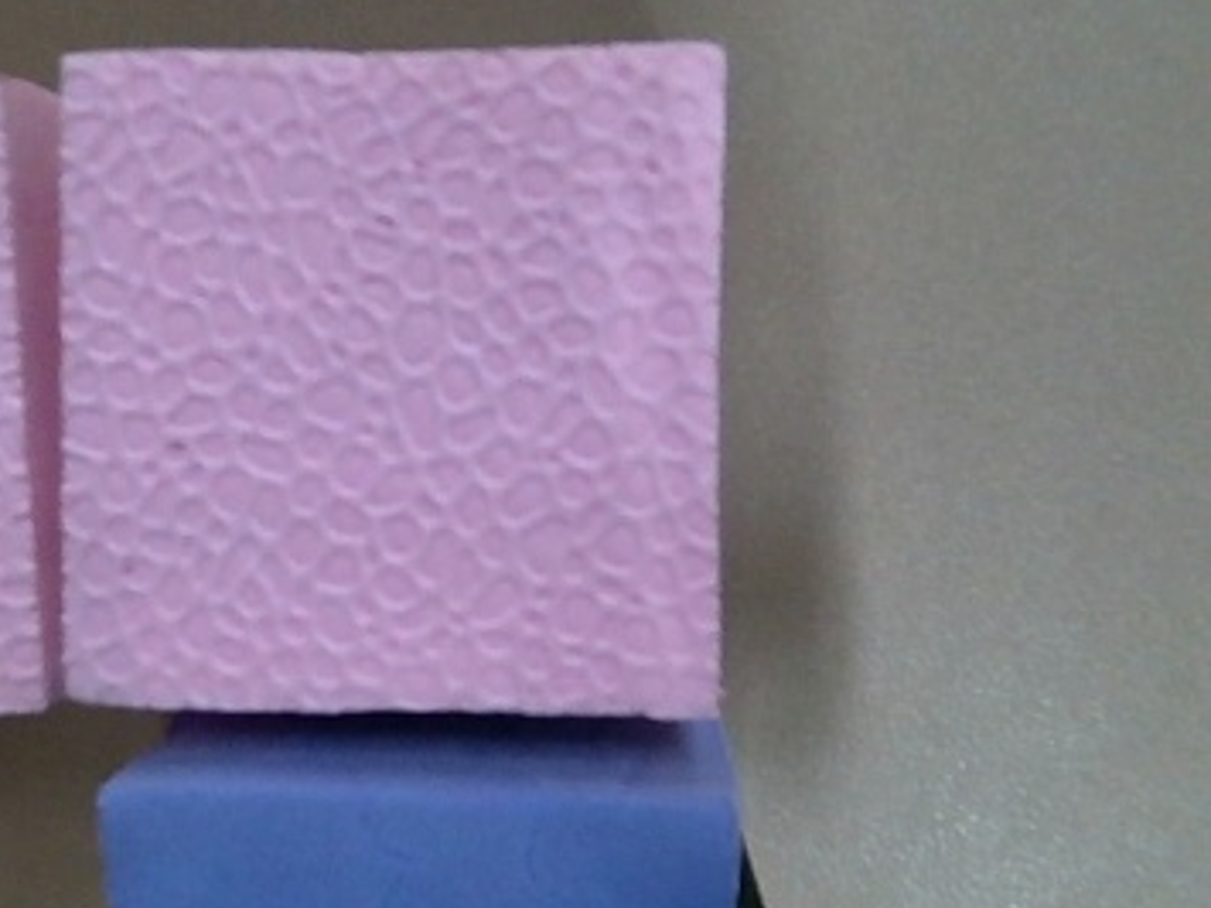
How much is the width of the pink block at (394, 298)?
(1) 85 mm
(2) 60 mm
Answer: 2
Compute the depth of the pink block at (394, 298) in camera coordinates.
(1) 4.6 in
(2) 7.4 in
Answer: 1
